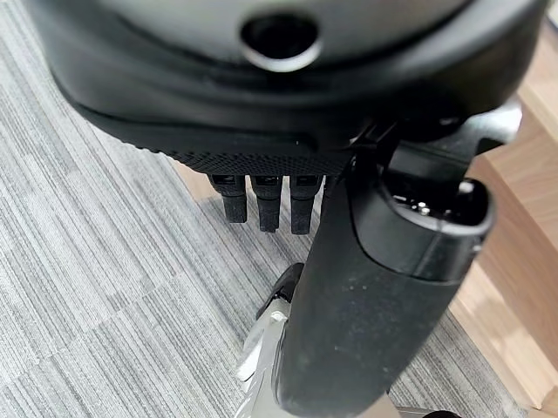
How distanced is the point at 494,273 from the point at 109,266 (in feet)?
3.03

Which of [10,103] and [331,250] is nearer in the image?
[331,250]

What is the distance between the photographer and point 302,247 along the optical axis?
67.1 cm

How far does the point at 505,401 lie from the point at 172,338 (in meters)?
0.83

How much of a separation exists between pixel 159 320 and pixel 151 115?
0.65 metres

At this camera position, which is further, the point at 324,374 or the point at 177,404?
the point at 177,404

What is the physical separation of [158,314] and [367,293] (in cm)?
65.0

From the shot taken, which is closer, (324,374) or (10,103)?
(324,374)

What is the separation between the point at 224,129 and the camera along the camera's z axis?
0.178 feet

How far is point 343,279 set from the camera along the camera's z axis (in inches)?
2.38

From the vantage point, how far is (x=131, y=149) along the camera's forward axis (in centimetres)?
66.3

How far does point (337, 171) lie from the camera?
85 mm

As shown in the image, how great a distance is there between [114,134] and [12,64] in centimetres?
98.9

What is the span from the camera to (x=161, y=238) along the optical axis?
2.063 feet

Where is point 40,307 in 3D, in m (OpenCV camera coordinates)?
(-0.535, 0.189, 0.561)

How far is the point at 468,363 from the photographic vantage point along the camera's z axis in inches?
26.22

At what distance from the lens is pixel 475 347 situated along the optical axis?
67.8 centimetres

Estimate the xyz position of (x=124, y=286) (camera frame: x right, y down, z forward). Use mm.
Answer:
(-374, 152, 595)

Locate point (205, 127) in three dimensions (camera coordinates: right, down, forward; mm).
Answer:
(-18, -19, 54)

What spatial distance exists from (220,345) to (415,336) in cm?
62.6

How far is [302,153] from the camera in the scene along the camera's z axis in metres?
0.06
